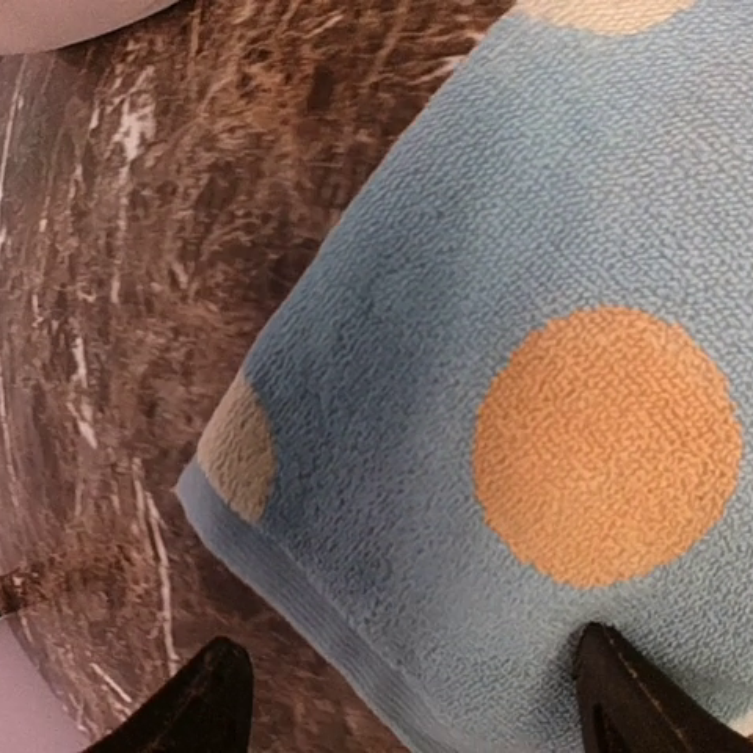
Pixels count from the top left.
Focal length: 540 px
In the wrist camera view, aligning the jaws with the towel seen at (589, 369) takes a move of 1.1 inches to the right and 2.2 inches up.
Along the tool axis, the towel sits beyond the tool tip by 0.5 inches.
